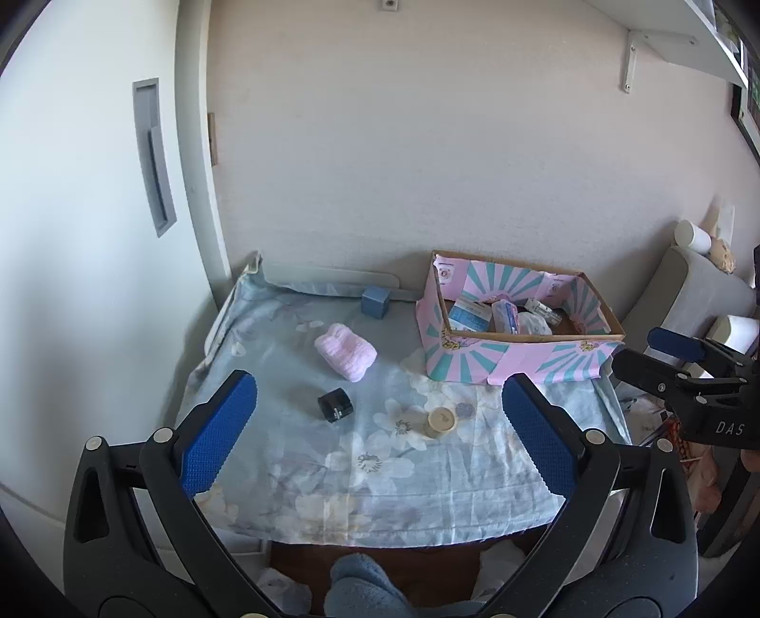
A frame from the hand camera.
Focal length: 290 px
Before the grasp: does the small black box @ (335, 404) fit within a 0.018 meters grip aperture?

No

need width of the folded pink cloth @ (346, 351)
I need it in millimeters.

79 millimeters

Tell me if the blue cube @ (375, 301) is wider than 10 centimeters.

No

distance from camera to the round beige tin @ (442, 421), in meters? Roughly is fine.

0.34 meters

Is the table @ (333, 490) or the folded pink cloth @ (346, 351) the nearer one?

The table

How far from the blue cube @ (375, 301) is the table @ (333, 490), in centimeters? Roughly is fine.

30 centimeters

